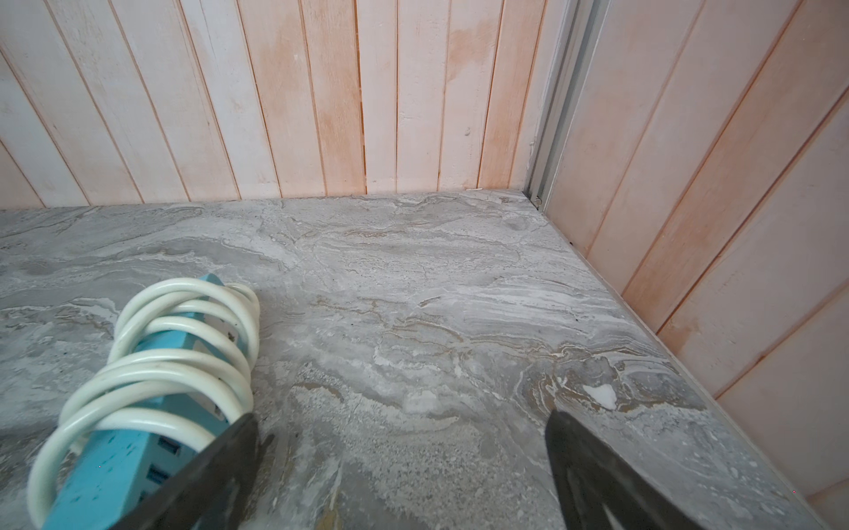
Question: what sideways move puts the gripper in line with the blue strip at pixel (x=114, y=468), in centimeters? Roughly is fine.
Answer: left by 12

